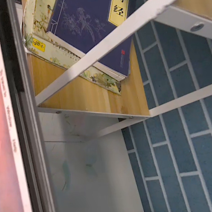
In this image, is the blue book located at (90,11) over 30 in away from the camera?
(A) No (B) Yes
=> A
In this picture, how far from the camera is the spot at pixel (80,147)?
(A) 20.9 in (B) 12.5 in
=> A
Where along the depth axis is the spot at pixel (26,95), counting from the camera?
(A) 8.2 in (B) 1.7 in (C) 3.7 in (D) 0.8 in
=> C
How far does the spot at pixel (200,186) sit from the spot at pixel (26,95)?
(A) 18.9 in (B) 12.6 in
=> A
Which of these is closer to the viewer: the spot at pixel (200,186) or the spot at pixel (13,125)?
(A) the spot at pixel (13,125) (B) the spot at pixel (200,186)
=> A
